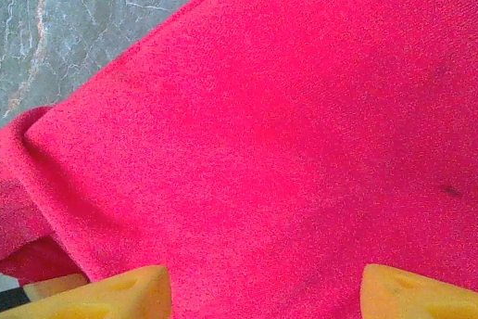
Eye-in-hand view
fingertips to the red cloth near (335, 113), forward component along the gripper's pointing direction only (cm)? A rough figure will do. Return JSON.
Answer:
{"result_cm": 5}
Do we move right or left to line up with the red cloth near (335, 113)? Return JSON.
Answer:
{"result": "right"}
